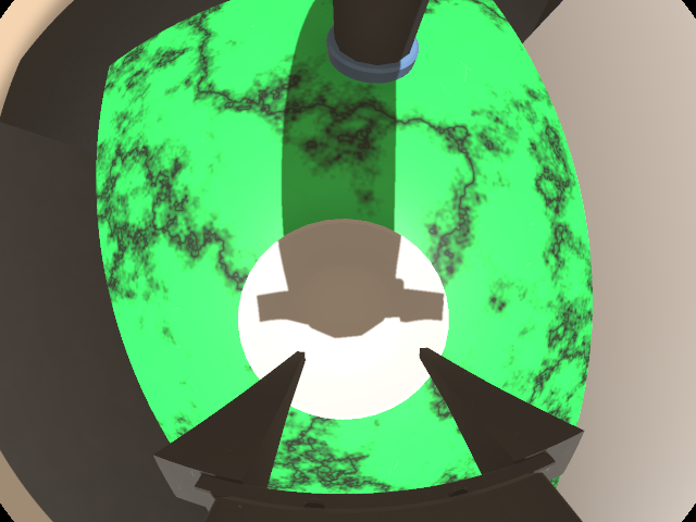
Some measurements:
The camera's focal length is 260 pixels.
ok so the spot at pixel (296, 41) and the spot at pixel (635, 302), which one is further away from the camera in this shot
The spot at pixel (635, 302)

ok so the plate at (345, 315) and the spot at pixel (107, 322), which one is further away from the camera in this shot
The spot at pixel (107, 322)

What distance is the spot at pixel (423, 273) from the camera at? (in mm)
About 199 mm

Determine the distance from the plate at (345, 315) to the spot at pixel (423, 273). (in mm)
About 73 mm

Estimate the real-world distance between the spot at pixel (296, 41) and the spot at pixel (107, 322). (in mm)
About 607 mm

